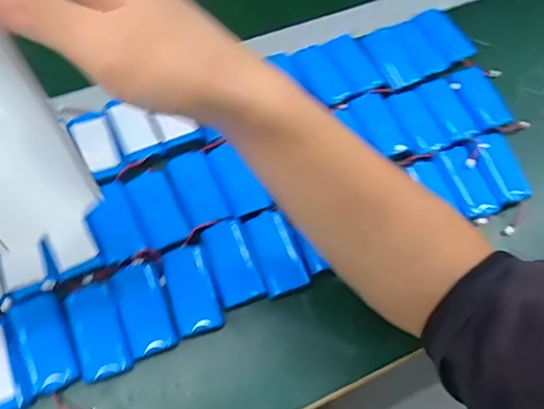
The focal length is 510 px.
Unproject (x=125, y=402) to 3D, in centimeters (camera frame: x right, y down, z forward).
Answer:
(-10.7, 14.5, 36.7)

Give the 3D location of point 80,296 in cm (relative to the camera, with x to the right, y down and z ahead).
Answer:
(-14.7, 7.1, 38.1)

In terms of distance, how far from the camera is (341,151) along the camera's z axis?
0.278m

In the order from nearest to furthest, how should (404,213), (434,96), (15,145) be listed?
1. (15,145)
2. (404,213)
3. (434,96)

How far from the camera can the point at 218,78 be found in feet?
0.747

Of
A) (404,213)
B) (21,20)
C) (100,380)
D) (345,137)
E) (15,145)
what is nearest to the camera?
(21,20)

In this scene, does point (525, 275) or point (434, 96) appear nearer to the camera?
point (525, 275)

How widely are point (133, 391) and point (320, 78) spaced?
12.85 inches

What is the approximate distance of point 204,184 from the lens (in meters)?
0.429

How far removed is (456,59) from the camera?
0.537 meters

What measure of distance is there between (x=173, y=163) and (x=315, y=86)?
0.163 metres

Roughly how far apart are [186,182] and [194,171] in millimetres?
12

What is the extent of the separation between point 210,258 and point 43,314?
0.442ft

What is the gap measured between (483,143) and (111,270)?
350mm

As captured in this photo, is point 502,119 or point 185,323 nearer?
point 185,323

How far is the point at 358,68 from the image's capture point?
1.688 ft

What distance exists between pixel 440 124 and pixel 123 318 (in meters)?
0.339

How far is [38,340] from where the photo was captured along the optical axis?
359 mm

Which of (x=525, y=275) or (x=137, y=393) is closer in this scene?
(x=525, y=275)

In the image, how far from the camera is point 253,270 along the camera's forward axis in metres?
0.417

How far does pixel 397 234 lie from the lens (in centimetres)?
32.6

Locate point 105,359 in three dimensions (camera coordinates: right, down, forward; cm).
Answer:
(-12.2, 11.4, 36.6)

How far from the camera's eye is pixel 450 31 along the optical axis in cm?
53.7
